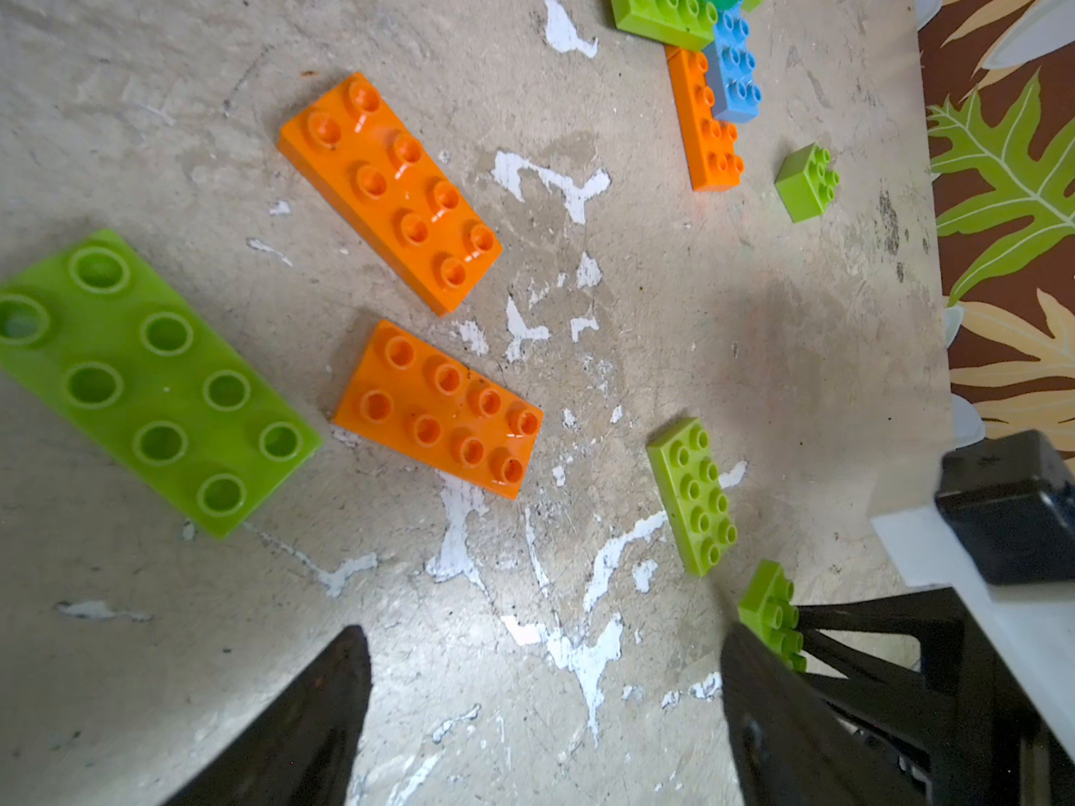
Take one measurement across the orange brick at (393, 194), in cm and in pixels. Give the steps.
Real span ≈ 3.2 cm
Opposite edges: (356, 230), (431, 159)
Span in the image = sqrt((431 - 356)^2 + (230 - 159)^2) = 103 px
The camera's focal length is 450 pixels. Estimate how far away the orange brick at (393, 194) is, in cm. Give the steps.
Distance from the camera = focal length * real span / span in the image = 450 * 3.2 / 103 = 14.0 cm
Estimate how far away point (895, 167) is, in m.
0.446
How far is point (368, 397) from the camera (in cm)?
12.6
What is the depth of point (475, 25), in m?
0.168
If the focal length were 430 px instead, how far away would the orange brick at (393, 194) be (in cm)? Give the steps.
Distance from the camera = focal length * real span / span in the image = 430 * 3.2 / 103 = 13.4 cm
